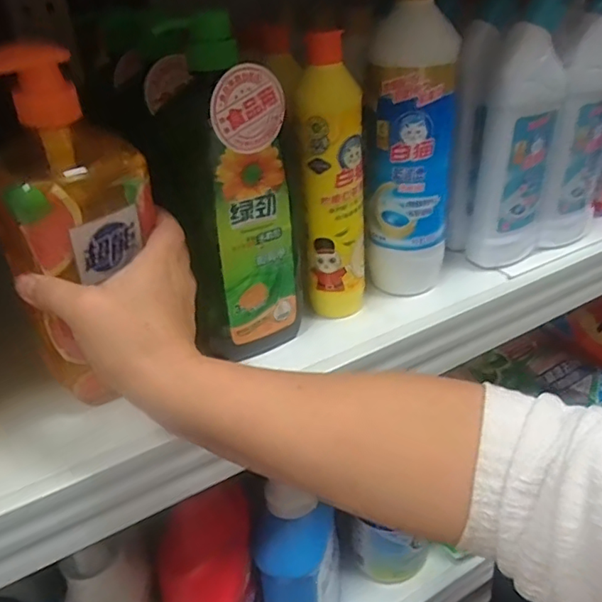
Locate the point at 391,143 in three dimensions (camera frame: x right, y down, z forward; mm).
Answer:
(76, -132, 465)

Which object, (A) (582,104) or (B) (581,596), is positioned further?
(A) (582,104)

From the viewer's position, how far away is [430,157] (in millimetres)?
467

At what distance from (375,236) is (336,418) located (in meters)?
0.249

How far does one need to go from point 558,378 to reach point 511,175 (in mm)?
488

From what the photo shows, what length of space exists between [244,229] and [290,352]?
132 millimetres

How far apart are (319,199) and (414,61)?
0.136 meters

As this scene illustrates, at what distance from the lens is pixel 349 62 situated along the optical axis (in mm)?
489

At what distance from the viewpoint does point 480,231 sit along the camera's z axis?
0.567 m

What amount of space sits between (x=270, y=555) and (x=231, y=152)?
0.428 metres

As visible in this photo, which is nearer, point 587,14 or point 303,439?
point 303,439

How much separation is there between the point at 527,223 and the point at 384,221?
0.169 metres

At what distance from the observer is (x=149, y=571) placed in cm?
55.7

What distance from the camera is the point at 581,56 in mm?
501

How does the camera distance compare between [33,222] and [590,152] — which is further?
[590,152]

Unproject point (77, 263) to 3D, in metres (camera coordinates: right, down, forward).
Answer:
(-0.140, -0.023, 0.349)

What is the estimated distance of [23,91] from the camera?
1.024 feet

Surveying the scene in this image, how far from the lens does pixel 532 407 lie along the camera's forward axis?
11.21 inches

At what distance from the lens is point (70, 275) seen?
350 mm

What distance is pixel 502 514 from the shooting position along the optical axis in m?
0.272

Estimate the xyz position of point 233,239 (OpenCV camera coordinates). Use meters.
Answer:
(-0.050, -0.045, 0.409)

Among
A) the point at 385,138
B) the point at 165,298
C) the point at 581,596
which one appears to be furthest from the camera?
the point at 385,138

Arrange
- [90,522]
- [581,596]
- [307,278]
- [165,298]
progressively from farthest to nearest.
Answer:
[307,278], [90,522], [165,298], [581,596]
